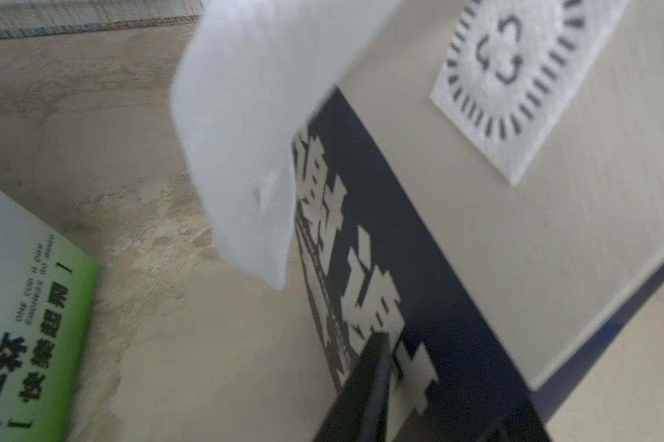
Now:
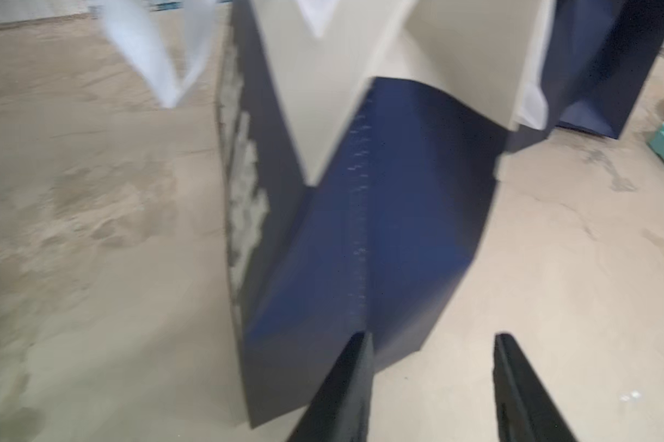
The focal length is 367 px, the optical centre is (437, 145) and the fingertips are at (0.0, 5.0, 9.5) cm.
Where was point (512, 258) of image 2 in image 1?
[619, 377]
